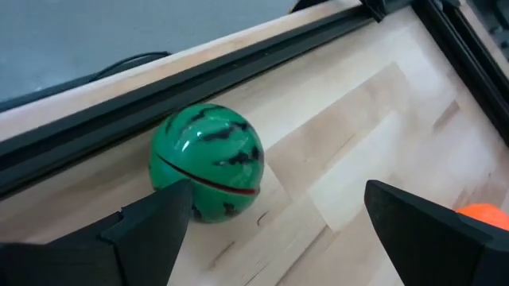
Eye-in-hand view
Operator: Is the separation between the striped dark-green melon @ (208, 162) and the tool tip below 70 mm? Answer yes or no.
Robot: yes
